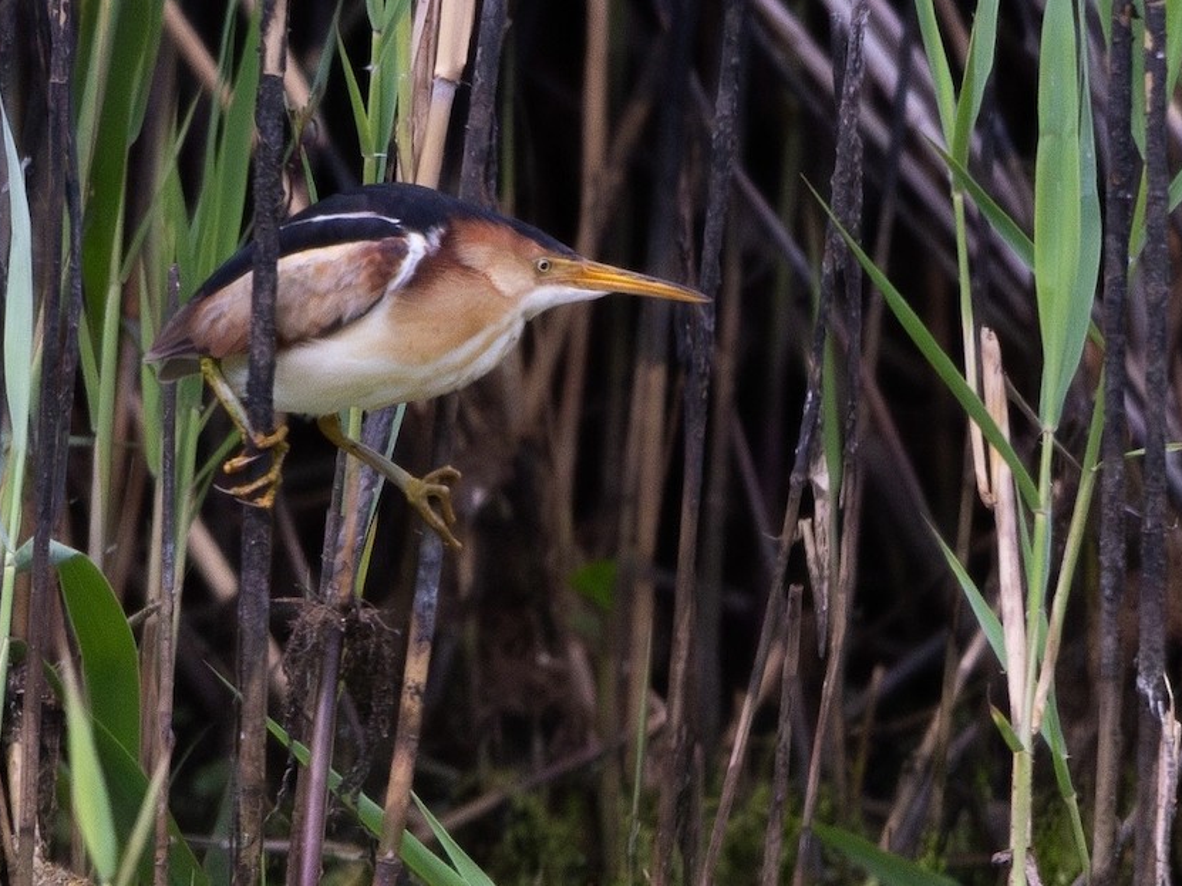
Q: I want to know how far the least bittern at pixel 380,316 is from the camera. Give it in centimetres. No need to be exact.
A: Somewhere near 116 centimetres.
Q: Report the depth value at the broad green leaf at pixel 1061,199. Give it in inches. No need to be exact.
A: I'd estimate 43 inches.
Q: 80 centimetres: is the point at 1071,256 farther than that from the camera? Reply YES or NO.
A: YES
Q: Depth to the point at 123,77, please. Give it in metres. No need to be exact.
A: 1.22 metres.
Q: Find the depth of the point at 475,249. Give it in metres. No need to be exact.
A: The depth is 1.18 metres.
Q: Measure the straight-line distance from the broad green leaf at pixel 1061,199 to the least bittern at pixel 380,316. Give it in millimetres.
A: About 284 millimetres, straight-line.
